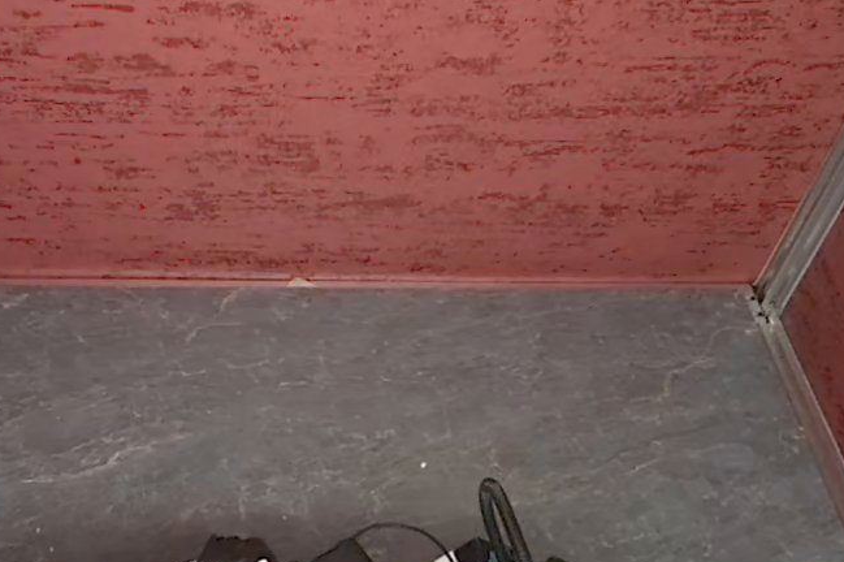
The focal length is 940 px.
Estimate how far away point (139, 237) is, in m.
1.220
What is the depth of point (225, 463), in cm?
106.9
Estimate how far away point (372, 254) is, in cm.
123.8
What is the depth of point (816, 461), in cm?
109.0
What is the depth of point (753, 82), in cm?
103.7
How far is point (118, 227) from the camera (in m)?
1.200
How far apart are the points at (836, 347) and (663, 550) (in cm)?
38.3
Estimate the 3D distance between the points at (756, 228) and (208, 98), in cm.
71.2
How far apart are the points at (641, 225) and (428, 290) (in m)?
0.278
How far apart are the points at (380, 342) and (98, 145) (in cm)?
41.7
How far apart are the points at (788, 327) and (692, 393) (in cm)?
24.0
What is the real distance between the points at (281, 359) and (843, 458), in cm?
68.7
